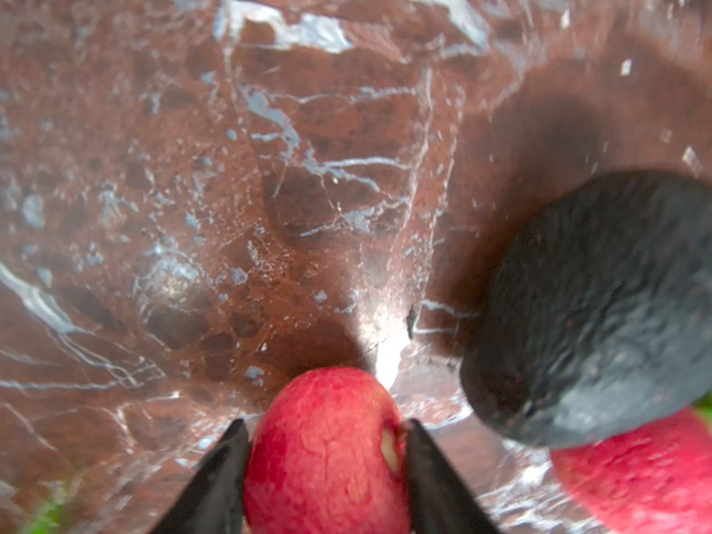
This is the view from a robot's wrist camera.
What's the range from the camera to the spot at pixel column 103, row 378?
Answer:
approximately 0.097m
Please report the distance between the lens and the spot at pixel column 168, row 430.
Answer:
approximately 0.110m
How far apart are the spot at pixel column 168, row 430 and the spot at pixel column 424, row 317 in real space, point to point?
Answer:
approximately 0.109m
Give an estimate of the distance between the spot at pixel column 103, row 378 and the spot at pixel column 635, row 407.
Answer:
approximately 0.163m
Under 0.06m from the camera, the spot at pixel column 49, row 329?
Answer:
no
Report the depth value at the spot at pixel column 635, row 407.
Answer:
approximately 0.087m
